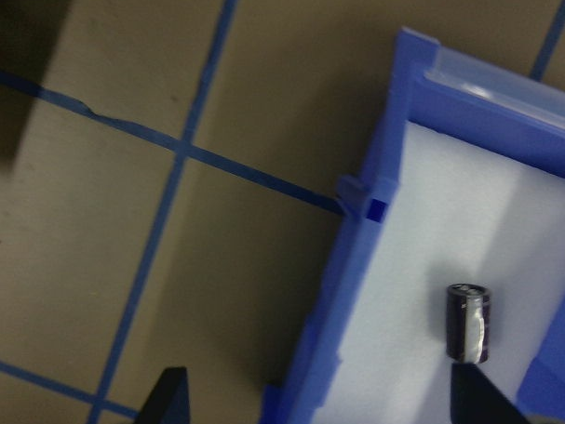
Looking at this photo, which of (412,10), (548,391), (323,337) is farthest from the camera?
(548,391)

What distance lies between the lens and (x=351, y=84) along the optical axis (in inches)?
12.64

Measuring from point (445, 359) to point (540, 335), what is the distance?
8.0cm

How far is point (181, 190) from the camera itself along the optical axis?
0.337 meters

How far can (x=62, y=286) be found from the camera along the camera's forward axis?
35.1cm

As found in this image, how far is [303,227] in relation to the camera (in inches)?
13.44

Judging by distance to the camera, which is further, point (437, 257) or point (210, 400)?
point (210, 400)

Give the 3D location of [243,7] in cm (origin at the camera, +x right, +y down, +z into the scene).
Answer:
(-2.8, -14.8, 31.1)

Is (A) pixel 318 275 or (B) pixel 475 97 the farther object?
(A) pixel 318 275

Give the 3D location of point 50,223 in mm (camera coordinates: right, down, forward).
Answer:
(-183, 9, 341)

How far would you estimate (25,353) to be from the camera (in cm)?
36.3

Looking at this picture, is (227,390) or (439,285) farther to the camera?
(227,390)

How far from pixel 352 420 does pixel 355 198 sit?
214 millimetres

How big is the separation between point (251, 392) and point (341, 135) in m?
0.228

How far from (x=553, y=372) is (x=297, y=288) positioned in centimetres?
21.6

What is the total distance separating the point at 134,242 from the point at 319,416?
0.212 meters

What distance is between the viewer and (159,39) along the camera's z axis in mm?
314

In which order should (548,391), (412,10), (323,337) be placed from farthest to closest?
(548,391)
(412,10)
(323,337)

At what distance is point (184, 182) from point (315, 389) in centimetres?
17.9

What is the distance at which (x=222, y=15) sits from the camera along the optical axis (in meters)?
0.312

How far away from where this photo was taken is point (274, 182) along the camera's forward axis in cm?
33.6

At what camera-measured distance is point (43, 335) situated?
1.178 ft

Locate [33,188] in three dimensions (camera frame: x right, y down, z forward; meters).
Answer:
(-0.193, -0.018, 0.336)
